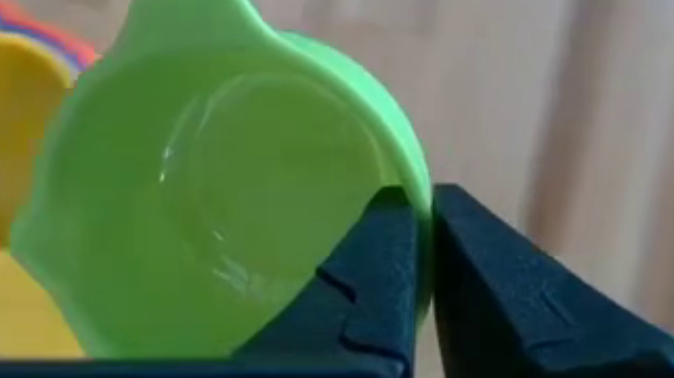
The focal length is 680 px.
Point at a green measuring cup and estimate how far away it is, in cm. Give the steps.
Location: (227, 141)
Opposite edges: (29, 272), (354, 62)
Apparent size = sqrt((354 - 29)**2 + (272 - 62)**2) = 387 px
Real size ~ 6.8 cm
Distance = focal length * real size / apparent size = 680 * 6.8 / 387 = 11.9 cm
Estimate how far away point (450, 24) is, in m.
0.266
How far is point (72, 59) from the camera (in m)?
0.218
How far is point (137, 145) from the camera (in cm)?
12.3
